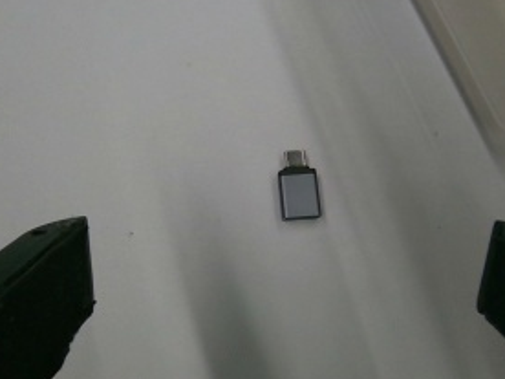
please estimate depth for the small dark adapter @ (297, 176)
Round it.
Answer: 15 centimetres from the camera.
